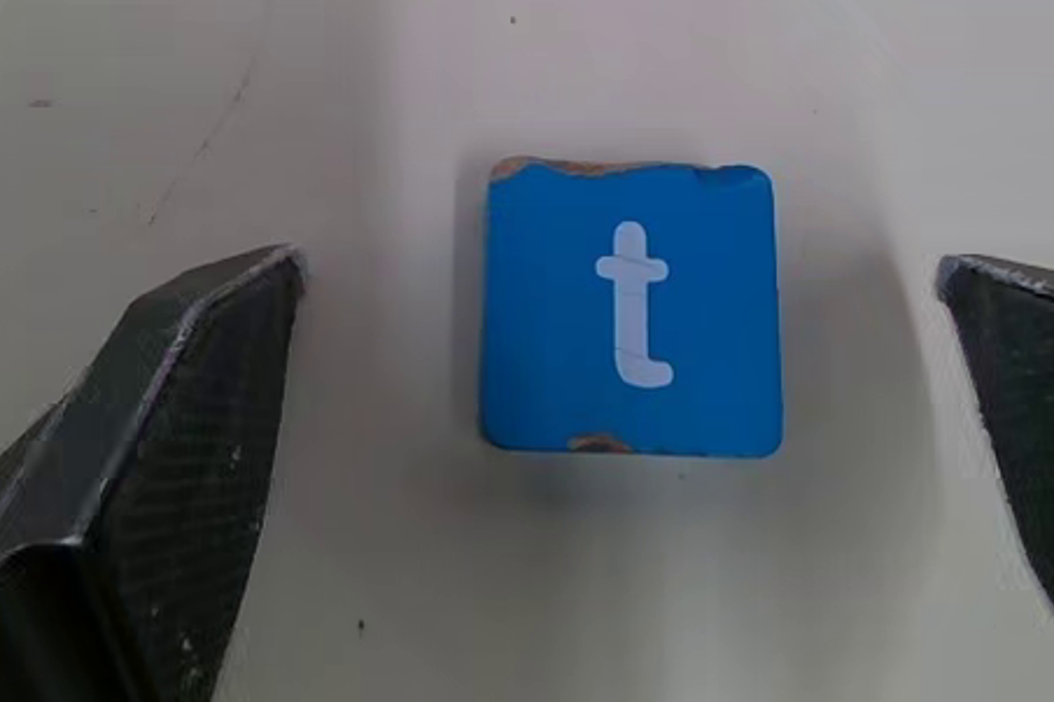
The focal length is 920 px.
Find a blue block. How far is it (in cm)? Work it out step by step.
Pixel: (630, 281)
Opposite edges: (486, 303), (777, 312)
Size in the image = √((777 − 486)² + (312 − 303)²) = 291 px
True size ≈ 3.1 cm
Distance from the camera = focal length × true size / size in the image = 920 × 3.1 / 291 = 9.8 cm
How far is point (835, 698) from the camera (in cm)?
9.6
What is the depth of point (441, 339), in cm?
10.3
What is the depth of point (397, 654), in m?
0.093
